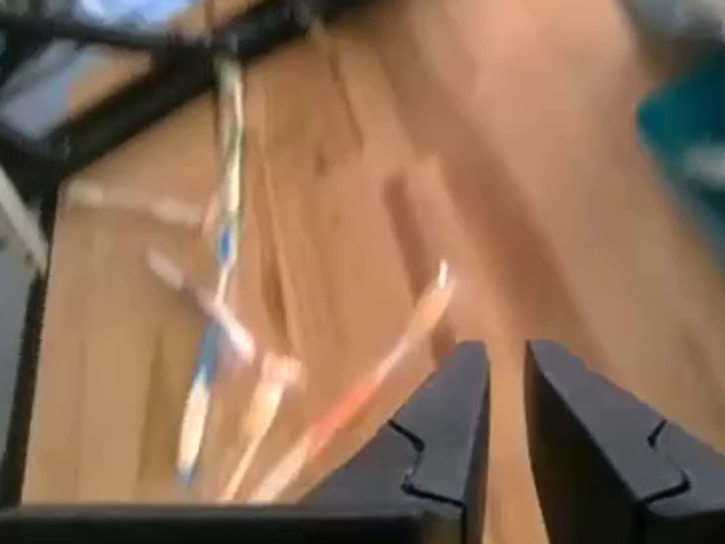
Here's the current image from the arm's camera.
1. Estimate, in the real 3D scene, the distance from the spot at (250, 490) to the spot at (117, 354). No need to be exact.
about 18 cm
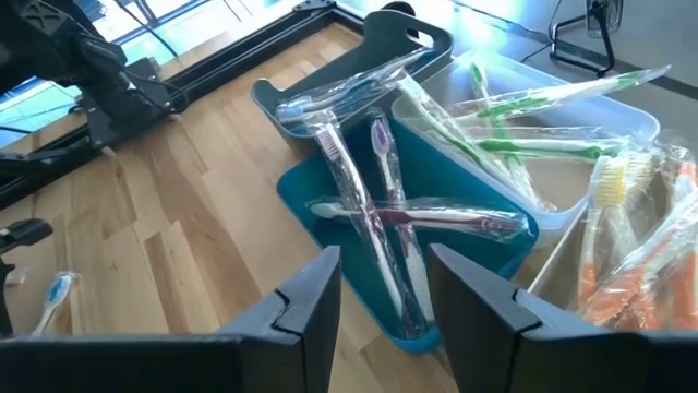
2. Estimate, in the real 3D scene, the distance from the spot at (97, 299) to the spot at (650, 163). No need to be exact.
about 49 cm
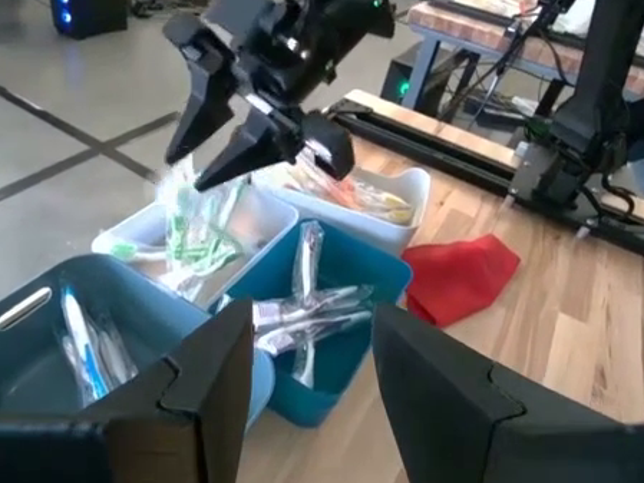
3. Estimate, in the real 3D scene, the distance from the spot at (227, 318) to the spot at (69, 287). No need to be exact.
about 33 cm
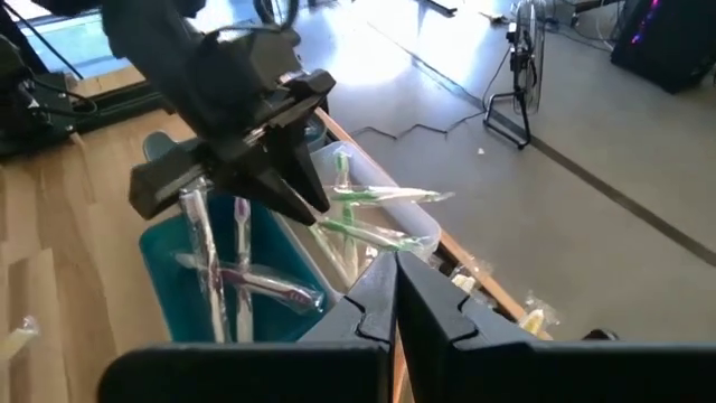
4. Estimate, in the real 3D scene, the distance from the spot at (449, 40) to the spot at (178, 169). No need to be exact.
about 273 cm
